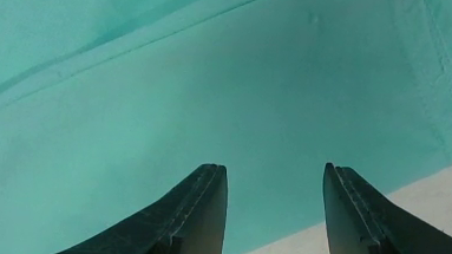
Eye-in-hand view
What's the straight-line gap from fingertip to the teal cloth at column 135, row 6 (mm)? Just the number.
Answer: 98
